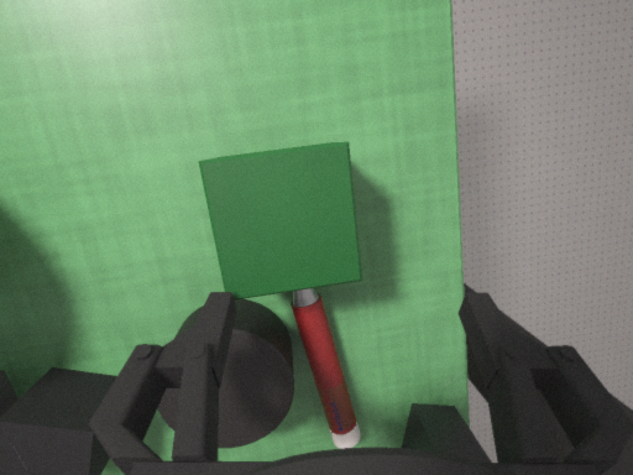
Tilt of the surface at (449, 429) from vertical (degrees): 0
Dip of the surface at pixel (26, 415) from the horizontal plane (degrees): 90
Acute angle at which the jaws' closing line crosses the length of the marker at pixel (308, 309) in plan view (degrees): 75
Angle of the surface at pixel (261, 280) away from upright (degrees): 90
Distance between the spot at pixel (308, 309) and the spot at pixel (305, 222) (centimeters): 5.9
